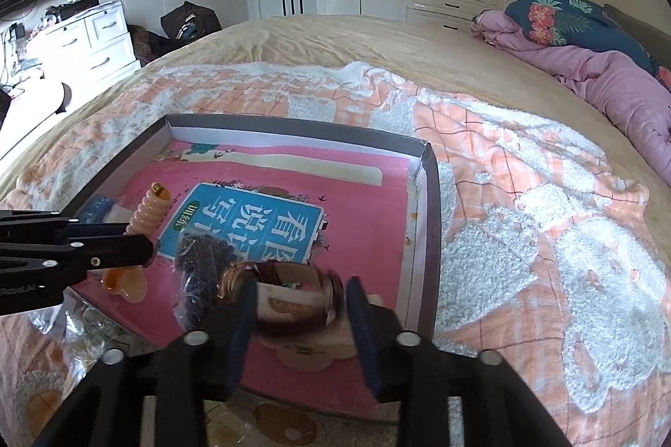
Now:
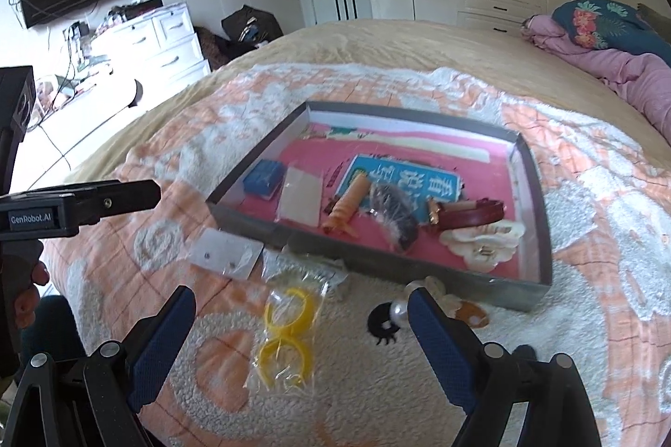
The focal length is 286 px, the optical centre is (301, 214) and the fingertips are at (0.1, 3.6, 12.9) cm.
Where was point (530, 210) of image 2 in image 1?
[422, 264]
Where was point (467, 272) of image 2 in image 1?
[256, 389]
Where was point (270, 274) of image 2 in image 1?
[70, 339]
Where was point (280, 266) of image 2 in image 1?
[75, 333]
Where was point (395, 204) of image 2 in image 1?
[194, 269]
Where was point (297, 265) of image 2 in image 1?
[84, 336]
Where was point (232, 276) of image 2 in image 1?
[50, 334]
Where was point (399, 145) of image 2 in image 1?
[260, 166]
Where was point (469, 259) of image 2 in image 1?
[283, 354]
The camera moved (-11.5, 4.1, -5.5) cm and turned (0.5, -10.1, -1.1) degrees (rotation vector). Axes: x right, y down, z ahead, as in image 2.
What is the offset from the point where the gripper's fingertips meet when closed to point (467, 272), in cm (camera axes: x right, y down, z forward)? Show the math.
Match in image 1: (256, 389)
Lens distortion: too large to triangulate
Depth ≈ 16.5 cm
Right of the camera ≈ 11.1 cm
Down from the camera ≈ 3.9 cm
Offset = (right, down, depth) − fingertips = (11.1, 3.9, 16.5) − (0.1, 3.6, 12.9) = (11.0, 0.3, 3.6) cm
Between the fingers? no
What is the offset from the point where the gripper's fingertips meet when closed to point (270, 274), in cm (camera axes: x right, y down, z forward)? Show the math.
Match in image 1: (70, 339)
Lens distortion: too large to triangulate
Depth ≈ 22.1 cm
Right of the camera ≈ -2.5 cm
Down from the camera ≈ 4.8 cm
Offset = (right, down, depth) − fingertips = (-2.5, 4.8, 22.1) − (0.1, 3.6, 12.9) = (-2.6, 1.2, 9.2) cm
Between the fingers? no
